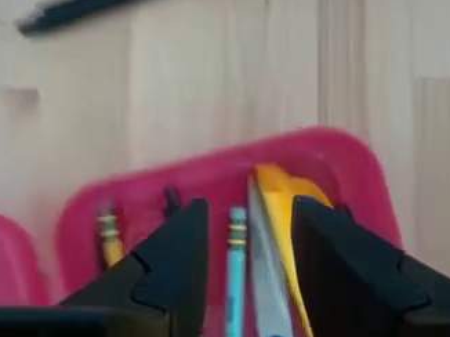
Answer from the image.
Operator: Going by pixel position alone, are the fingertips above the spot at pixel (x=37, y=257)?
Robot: Yes.
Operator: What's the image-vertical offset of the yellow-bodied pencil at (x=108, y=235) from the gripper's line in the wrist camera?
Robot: Estimate: 55 millimetres down.
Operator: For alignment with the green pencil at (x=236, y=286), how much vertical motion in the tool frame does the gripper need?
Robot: Approximately 75 millimetres down.
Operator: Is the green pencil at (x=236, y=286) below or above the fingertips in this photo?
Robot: The green pencil at (x=236, y=286) appears below the fingertips in the photo.
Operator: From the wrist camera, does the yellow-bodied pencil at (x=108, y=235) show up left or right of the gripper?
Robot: Left.
